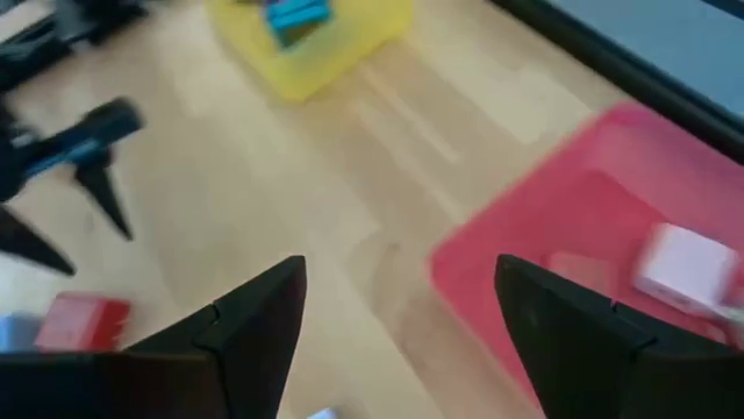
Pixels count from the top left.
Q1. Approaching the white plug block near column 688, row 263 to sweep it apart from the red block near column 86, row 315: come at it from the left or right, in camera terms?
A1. left

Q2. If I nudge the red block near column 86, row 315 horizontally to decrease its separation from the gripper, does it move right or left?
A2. right

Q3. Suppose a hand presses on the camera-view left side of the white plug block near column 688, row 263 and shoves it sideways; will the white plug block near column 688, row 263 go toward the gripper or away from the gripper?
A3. away from the gripper

